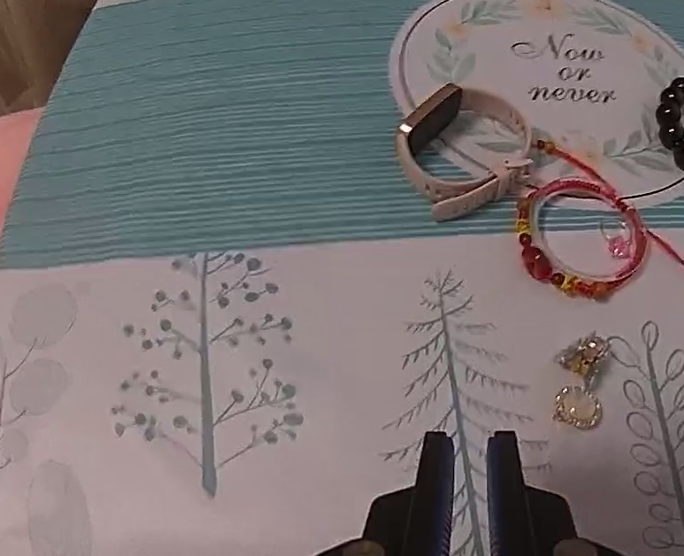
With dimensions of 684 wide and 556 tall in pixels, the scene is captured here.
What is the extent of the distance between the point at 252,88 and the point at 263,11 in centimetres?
8.2

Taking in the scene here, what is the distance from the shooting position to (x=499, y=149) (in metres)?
0.26

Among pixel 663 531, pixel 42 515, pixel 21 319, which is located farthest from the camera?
pixel 21 319

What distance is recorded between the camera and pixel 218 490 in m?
0.20

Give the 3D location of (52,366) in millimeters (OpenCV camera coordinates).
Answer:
(-140, 39, 231)

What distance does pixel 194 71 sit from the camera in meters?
0.31

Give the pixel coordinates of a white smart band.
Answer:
[456, 151]

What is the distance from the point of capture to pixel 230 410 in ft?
0.70

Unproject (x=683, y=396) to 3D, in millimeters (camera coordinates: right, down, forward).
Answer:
(142, 50, 192)

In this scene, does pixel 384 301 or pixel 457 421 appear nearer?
pixel 457 421

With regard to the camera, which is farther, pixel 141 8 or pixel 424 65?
pixel 141 8

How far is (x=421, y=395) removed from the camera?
0.680 feet

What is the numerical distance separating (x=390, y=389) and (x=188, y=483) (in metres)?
0.09

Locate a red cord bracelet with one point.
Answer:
[577,243]

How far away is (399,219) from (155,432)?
14.3 cm

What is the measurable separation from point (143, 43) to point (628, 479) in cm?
38.1

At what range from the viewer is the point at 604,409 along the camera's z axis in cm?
19.5

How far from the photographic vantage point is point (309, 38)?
1.041 ft

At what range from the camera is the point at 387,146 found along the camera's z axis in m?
0.27
